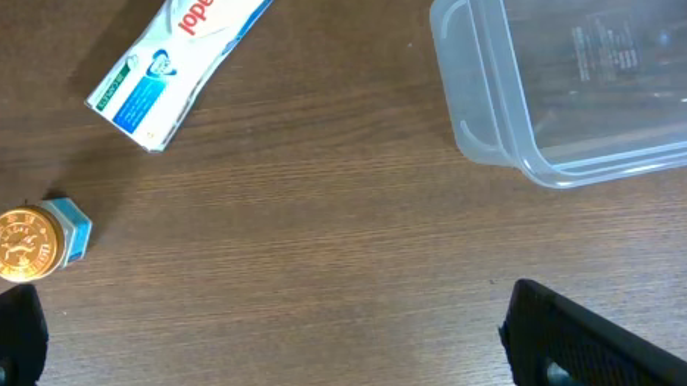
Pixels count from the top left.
Tell me whether the container at 590,8 is above or below the gripper axis in the wrist view, and how far. (Unit: metres)
Answer: 0.013 m up
Give the horizontal offset in the image from the fingertips to the container at 590,8.
Options: 0.205 m to the left | 0.205 m to the right
Answer: 0.205 m to the right
What forward distance along the gripper's pointing direction separates the fingertips from the container at 590,8?
Options: 0.248 m | 0.153 m | 0.403 m
Answer: 0.248 m
